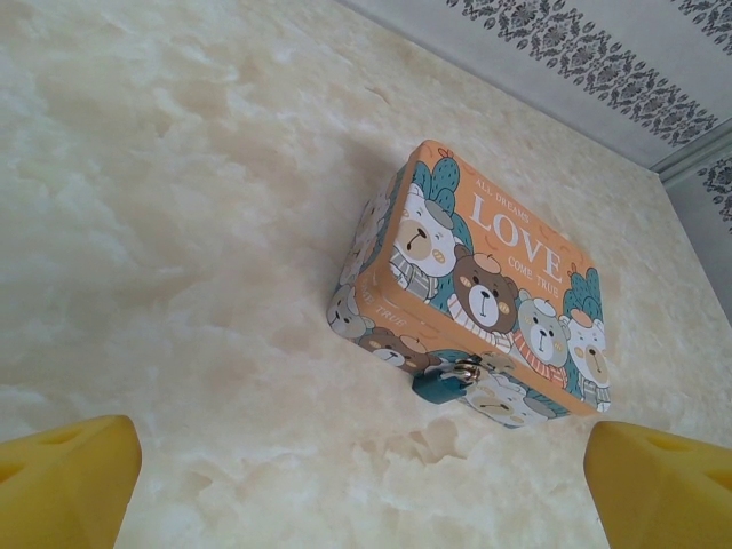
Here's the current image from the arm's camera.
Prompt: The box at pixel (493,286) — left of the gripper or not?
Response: no

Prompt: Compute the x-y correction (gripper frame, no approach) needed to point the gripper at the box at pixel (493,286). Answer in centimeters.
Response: 7.8 cm right, then 4.9 cm down

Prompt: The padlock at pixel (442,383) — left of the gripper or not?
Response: no

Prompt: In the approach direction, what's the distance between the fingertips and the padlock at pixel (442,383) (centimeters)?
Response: 15.3 cm

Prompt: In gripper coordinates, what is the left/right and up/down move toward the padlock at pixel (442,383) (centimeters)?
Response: 5.0 cm right, then 10.9 cm down

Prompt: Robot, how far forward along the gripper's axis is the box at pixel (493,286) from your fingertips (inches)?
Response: 6.6 in

